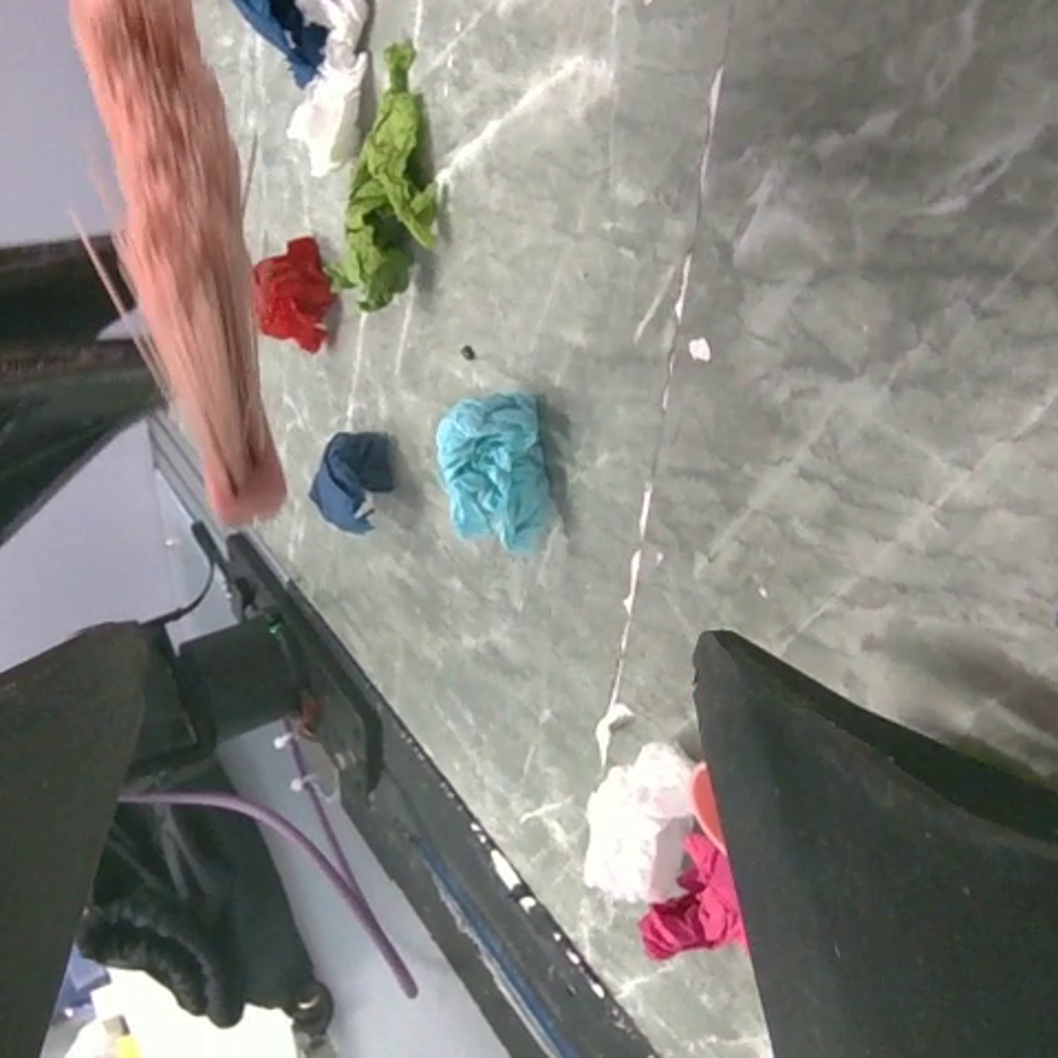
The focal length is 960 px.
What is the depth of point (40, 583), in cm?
78.9
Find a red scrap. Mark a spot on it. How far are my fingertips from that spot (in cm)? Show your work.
Where the fingertips would meet: pixel (414, 645), depth ≈ 14.9 cm
Red scrap: pixel (287, 276), depth ≈ 39.4 cm
Ahead = object depth - fingertip depth = 39.4 - 14.9 = 24.5 cm
Right of the fingertips ≈ -6.2 cm
Down from the fingertips ≈ -12.1 cm
Straight-line distance = √(ahead² + right² + down²) = √(24.5² + (-6.2)² + (-12.1)²) = 28.0 cm
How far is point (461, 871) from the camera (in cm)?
45.8
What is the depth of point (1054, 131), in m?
0.149
